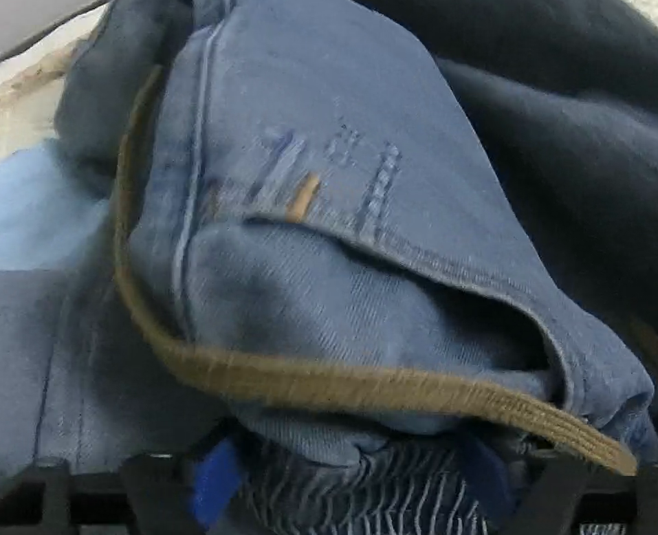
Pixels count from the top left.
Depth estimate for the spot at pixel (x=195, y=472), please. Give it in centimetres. 9.2 centimetres
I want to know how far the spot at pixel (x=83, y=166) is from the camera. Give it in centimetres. 22.1 centimetres
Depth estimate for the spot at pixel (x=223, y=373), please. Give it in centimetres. 9.8 centimetres
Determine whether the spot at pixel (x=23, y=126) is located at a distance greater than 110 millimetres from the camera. yes
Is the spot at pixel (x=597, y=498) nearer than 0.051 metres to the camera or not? no
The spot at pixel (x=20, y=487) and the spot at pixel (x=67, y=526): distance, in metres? 0.019 metres
